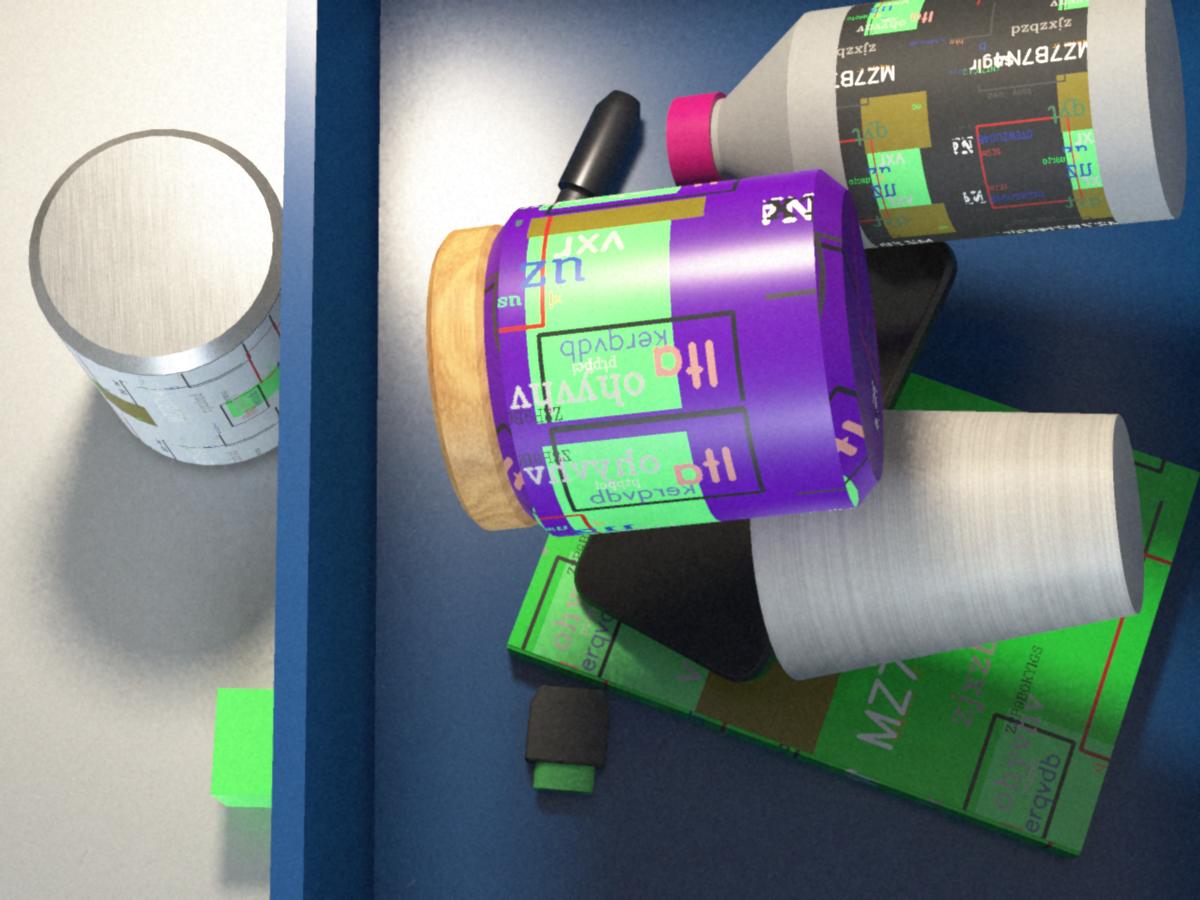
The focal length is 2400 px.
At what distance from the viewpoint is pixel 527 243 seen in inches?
23.28

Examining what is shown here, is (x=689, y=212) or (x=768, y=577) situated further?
(x=768, y=577)

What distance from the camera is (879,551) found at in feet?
2.060

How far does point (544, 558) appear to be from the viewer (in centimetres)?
74.8

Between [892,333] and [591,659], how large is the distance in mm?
138

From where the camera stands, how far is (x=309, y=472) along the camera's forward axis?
597 millimetres

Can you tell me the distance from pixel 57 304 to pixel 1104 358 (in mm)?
333

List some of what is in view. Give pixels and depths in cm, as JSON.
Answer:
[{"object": "plug", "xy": [567, 738], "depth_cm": 73.6}]

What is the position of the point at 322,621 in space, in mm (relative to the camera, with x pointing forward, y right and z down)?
(618, -72, 44)

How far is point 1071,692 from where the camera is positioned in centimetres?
73.6

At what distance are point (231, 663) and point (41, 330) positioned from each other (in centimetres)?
12.9

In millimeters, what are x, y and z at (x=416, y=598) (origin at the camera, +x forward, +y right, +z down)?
(759, -58, 47)

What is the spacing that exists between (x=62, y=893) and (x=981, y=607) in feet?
0.995

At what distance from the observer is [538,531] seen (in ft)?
2.506

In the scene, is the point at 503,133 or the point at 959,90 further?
the point at 503,133

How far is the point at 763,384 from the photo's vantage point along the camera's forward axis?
568mm

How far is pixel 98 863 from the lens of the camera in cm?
74.1

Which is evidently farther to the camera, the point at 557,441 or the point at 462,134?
the point at 462,134
